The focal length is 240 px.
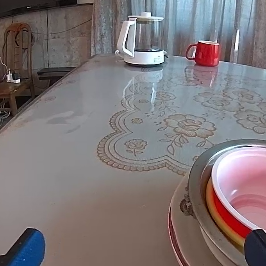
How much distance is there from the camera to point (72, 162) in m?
0.318

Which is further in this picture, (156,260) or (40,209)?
(40,209)

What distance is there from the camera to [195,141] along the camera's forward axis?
36.4 centimetres

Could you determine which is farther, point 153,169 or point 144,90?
point 144,90

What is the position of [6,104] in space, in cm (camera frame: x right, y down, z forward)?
(-127.3, -31.0, 217.6)

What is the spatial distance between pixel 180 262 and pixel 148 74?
0.595m

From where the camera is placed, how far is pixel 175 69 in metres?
0.748

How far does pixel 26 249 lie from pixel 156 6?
2005 mm

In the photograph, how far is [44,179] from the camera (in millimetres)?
286

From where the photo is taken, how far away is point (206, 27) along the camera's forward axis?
1768mm

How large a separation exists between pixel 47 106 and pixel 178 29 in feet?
5.405

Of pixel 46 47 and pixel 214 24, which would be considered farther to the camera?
pixel 46 47

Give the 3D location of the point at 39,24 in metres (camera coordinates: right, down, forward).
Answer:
(-0.901, -1.059, 2.014)

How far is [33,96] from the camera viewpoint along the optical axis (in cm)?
223.7

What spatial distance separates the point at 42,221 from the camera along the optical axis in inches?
8.93

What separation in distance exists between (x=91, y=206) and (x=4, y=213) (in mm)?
102

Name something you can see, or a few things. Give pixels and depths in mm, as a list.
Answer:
- table [75, 176]: 292 mm
- red bowl [232, 216]: 138 mm
- kettle [142, 45]: 734 mm

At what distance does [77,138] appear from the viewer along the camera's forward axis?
36.9 cm
